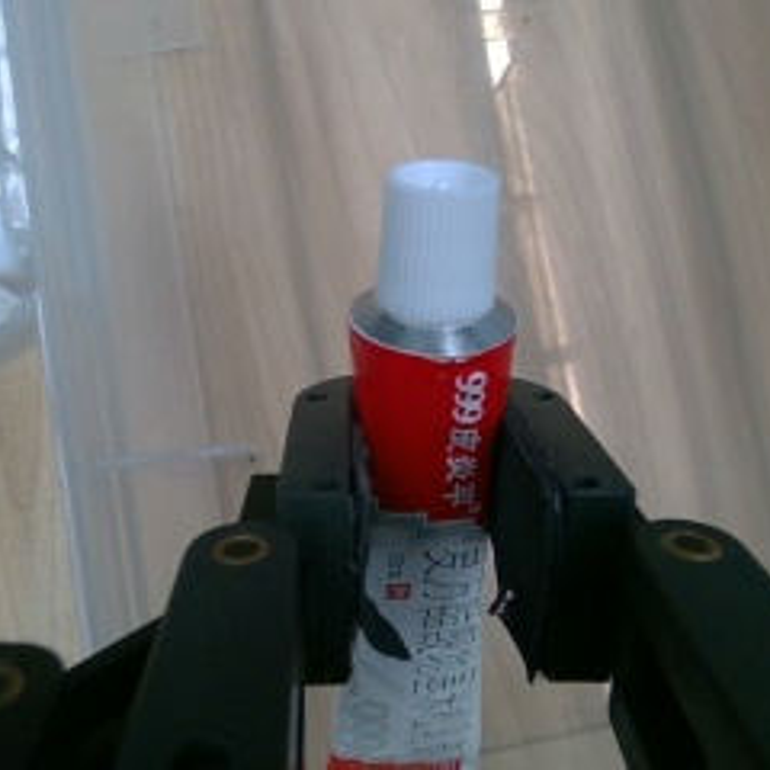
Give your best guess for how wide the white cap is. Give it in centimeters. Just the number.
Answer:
1.4
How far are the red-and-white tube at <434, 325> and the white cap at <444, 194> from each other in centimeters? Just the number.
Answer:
1.6
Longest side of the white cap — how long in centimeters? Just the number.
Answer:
1.9
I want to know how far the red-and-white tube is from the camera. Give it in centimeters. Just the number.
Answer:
8.6
